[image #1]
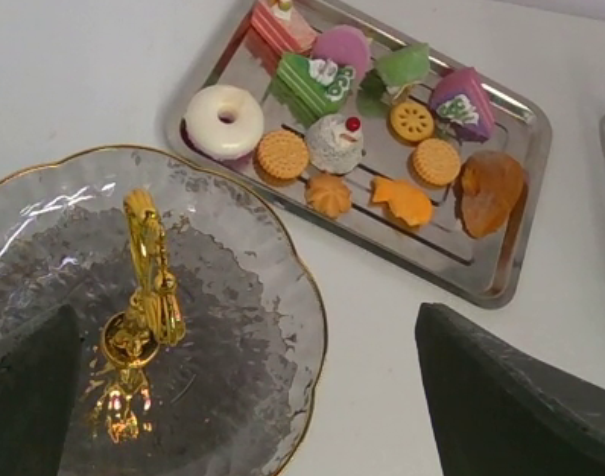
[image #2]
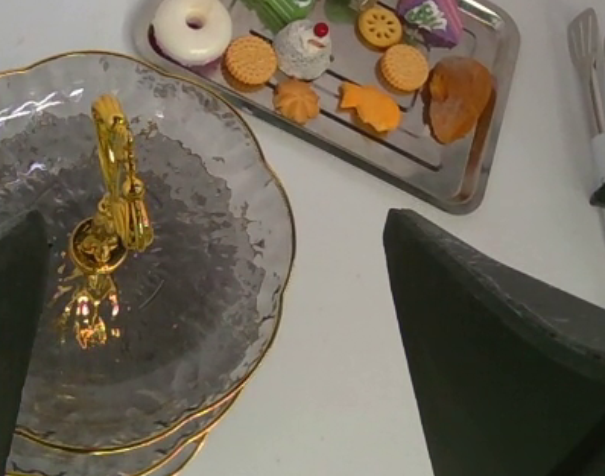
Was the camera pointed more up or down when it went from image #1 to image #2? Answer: down
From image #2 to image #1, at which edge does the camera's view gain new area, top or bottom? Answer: top
